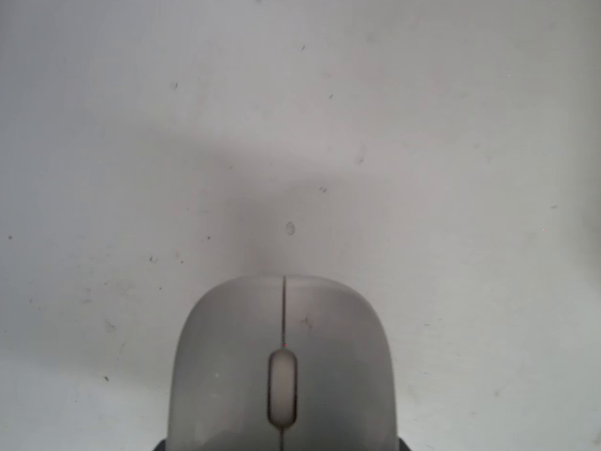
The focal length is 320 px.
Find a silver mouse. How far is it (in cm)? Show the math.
Pixel: (282, 444)
Edges: (169, 420), (395, 420)
Span in the image = 395 − 169 = 226 px
True span ≈ 4.8 cm
Depth = focal length × true span / span in the image = 320 × 4.8 / 226 = 6.8 cm
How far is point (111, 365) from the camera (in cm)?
14.6
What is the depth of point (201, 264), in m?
0.150
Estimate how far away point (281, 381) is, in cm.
6.7
